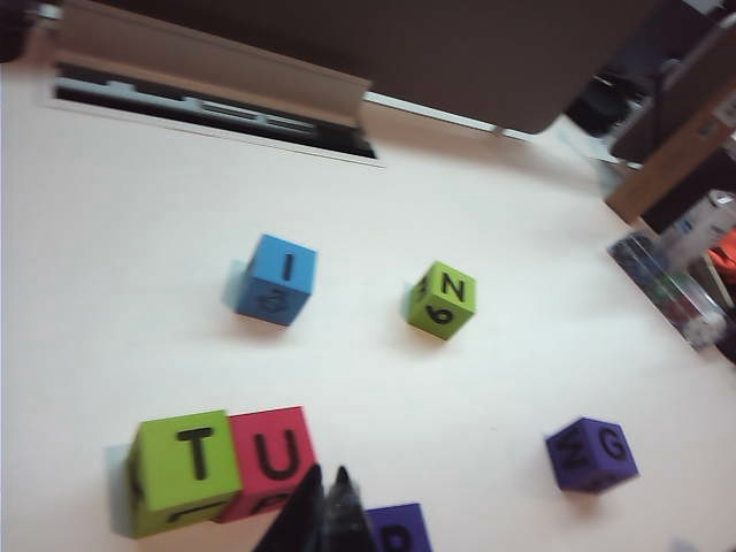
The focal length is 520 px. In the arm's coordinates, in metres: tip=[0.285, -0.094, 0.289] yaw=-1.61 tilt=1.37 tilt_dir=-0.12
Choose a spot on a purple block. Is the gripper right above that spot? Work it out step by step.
Purple block: pixel (591, 457)
Going straight down, the gripper lands: below the image
Offset right in the image ≈ 0.310 m
Offset up in the image ≈ 0.200 m
Image right, in the arm's axes = (cos(yaw), sin(yaw)) = (cos(-1.61), sin(-1.61)) = (-0.039, -0.999)
Image up, in the arm's axes = (-sin(yaw), cos(yaw)) = (0.999, -0.039)
Move = offset right × image right + offset up × image up = 0.310 × (-0.039, -0.999) + 0.200 × (0.999, -0.039) = (0.188, -0.317) m
Target = tip + move = (0.285, -0.094) + (0.188, -0.317) = (0.473, -0.411) m
Distance to move = √(0.188² + (-0.317)²) = 0.369 m
Lined up (within 0.02 m)? 0.369 ≥ 0.02, so no
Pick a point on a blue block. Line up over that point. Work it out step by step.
Blue block: pixel (280, 275)
Going straight down, the gripper lands: below the image
Offset right in the image ≈ 0.006 m
Offset up in the image ≈ 0.270 m
Image right, in the arm's axes = (cos(yaw), sin(yaw)) = (cos(-1.61), sin(-1.61)) = (-0.039, -0.999)
Image up, in the arm's axes = (-sin(yaw), cos(yaw)) = (0.999, -0.039)
Move = offset right × image right + offset up × image up = 0.006 × (-0.039, -0.999) + 0.270 × (0.999, -0.039) = (0.269, -0.017) m
Target = tip + move = (0.285, -0.094) + (0.269, -0.017) = (0.554, -0.111) m
Distance to move = √(0.269² + (-0.017)²) = 0.270 m
Lined up before the move (within 0.02 m)? 0.270 ≥ 0.02, so no
